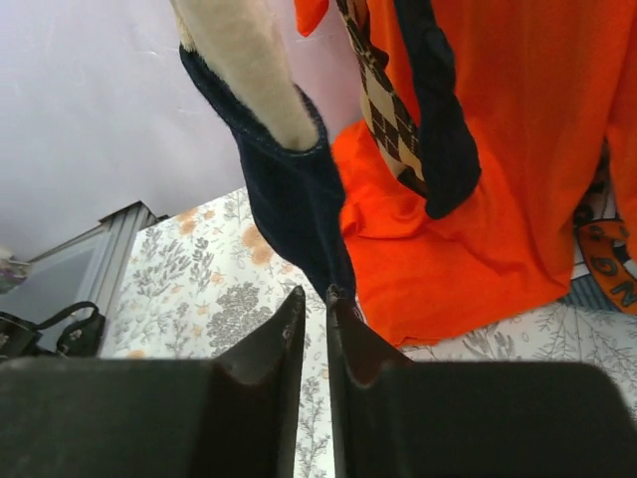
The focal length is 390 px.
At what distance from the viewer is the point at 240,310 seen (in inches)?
17.71

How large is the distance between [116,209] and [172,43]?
32.9cm

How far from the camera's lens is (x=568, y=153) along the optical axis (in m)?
0.223

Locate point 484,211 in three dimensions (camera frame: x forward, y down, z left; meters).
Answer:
(0.355, -0.029, -0.151)

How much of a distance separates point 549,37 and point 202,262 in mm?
452

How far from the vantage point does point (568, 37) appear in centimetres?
19.7

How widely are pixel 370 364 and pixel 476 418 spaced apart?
0.152 ft

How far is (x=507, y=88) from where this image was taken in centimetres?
28.3

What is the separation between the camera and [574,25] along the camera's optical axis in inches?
7.45

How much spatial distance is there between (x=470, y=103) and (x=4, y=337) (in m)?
0.507

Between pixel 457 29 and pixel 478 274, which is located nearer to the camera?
pixel 457 29

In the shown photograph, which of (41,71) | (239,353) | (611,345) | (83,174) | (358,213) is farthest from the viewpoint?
(83,174)

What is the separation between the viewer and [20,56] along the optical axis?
506 millimetres

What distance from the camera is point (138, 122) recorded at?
58.3cm

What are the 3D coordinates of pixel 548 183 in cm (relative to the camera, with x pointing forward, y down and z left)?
(25.0, -3.8, -14.8)

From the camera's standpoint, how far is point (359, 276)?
1.328ft

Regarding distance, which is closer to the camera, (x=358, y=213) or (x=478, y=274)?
(x=478, y=274)
